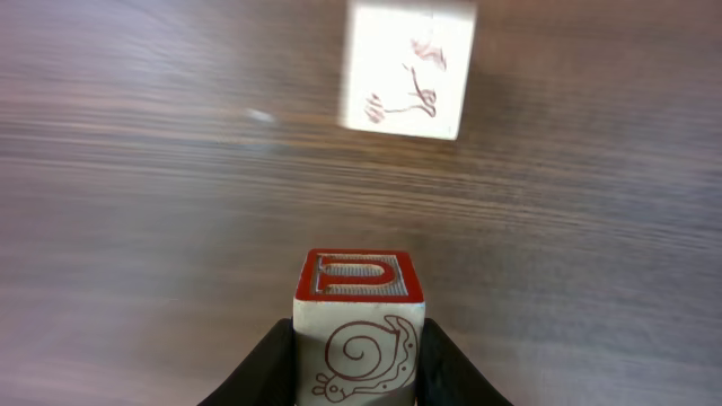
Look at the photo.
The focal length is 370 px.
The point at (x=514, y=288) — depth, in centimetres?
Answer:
Approx. 17.4 cm
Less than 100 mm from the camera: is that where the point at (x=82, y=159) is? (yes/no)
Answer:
No
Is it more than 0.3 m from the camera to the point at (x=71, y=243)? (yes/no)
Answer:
No
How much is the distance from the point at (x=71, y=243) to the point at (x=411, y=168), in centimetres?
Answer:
Approx. 17.6 cm
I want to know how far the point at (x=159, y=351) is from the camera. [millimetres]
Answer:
Approx. 197 mm
